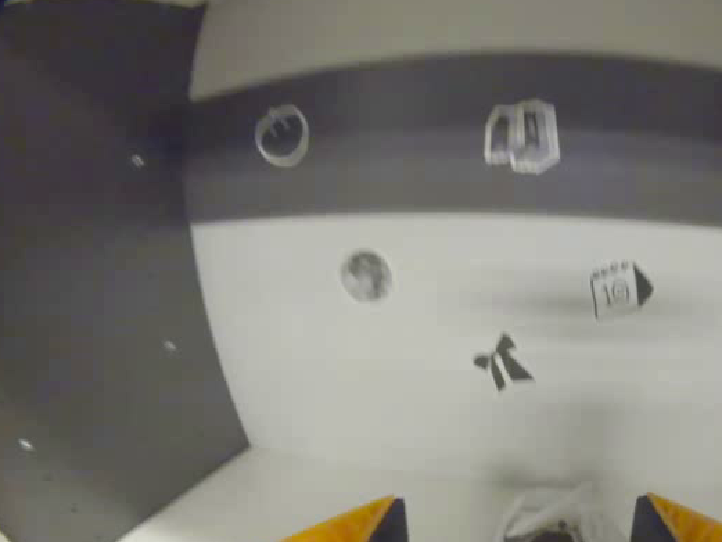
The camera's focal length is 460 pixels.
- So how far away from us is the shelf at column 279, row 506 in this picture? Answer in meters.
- 0.352 meters
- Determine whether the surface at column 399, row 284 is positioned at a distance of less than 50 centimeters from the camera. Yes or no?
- Yes
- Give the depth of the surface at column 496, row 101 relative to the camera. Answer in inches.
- 11.2 inches
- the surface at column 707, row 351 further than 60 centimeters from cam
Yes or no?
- No
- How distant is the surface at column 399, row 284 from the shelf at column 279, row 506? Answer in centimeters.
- 25.2 centimeters
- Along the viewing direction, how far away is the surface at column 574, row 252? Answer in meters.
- 0.288 meters
